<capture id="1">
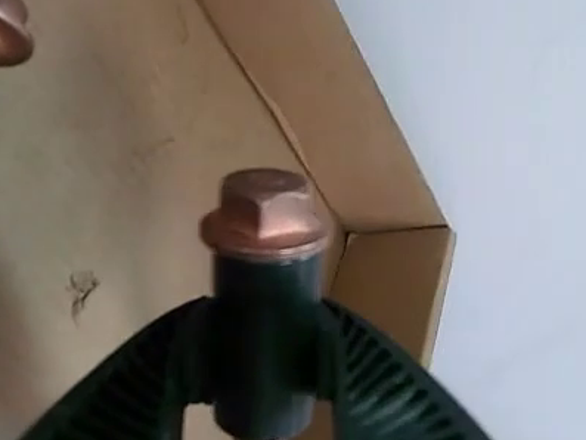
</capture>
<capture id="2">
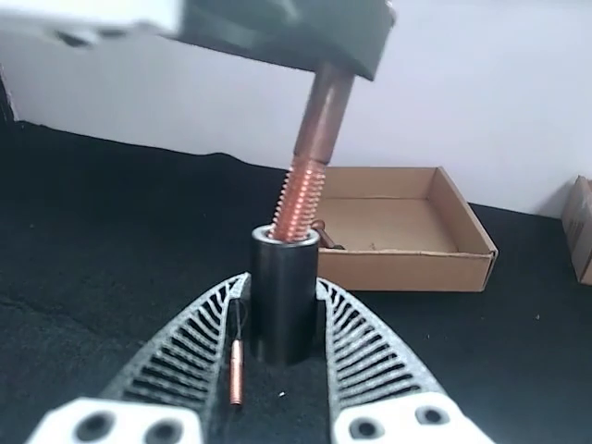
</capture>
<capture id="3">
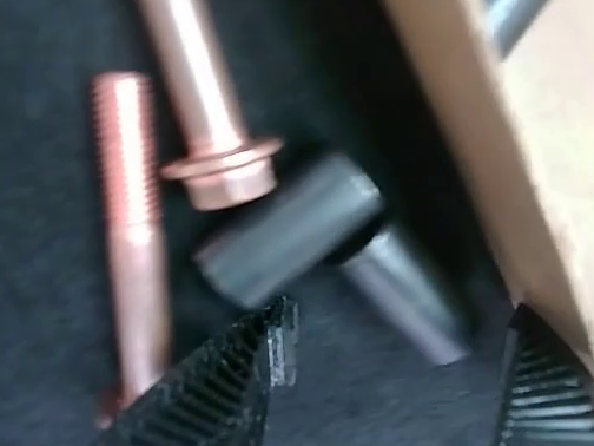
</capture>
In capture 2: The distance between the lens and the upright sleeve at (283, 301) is 4.6 in.
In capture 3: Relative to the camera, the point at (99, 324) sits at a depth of 4.7 in.
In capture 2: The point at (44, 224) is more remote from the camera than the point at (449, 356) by 5.4 in.
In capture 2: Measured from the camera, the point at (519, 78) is 15.5 in away.
